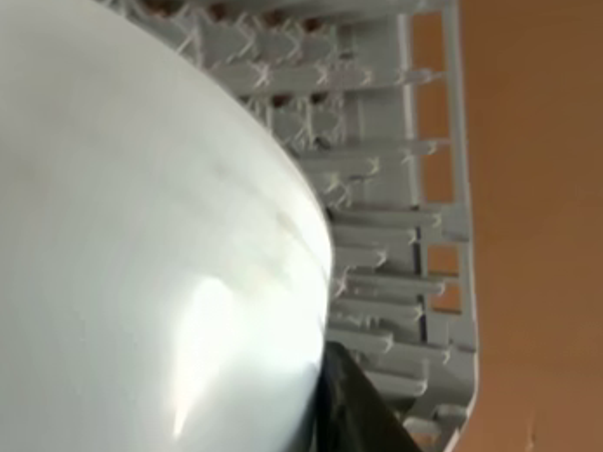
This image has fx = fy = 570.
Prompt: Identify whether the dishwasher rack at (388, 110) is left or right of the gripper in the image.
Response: Right

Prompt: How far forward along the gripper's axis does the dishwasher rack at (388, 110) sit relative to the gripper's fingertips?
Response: ~14.4 inches

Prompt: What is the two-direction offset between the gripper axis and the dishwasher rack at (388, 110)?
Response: 3.7 inches to the right / 3.3 inches down

